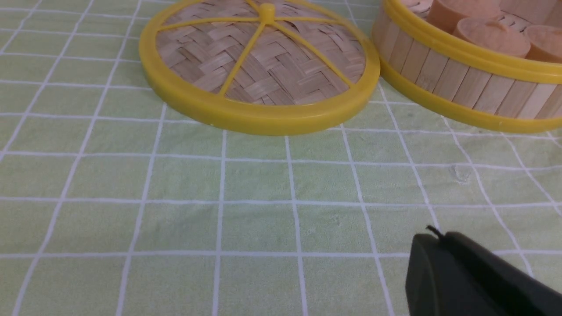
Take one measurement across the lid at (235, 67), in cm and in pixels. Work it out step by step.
Physical size ≈ 21.1 cm
Edges: (144, 67), (379, 67)
Apparent size = 379 - 144 = 235 px
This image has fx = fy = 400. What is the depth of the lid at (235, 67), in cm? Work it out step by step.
Distance from the camera = focal length × physical size / apparent size = 400 × 21.1 / 235 = 35.9 cm
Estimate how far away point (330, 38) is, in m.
0.380
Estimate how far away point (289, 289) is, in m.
0.224
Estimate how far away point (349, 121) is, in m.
0.337
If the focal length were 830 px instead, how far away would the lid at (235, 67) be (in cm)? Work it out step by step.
Distance from the camera = focal length × physical size / apparent size = 830 × 21.1 / 235 = 74.5 cm
